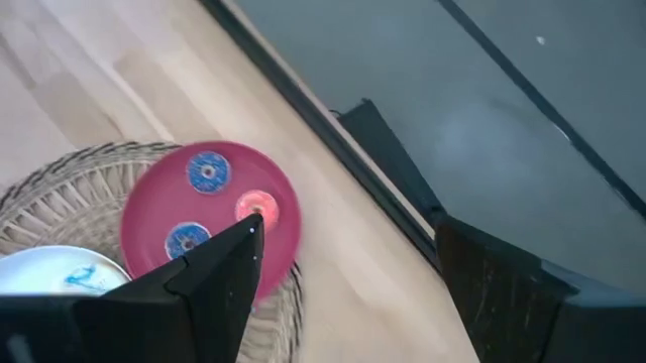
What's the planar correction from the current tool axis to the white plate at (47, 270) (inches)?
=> left: 11.8 and down: 5.9
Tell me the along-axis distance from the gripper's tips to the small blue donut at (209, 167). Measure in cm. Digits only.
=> 27.4
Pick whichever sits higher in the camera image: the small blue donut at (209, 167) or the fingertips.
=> the small blue donut at (209, 167)
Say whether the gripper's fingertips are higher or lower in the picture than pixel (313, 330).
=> higher
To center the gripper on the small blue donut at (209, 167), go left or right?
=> left
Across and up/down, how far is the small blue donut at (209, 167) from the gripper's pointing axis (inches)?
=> left: 5.8 and down: 2.6
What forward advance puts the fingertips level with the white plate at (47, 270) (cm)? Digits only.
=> 18.9
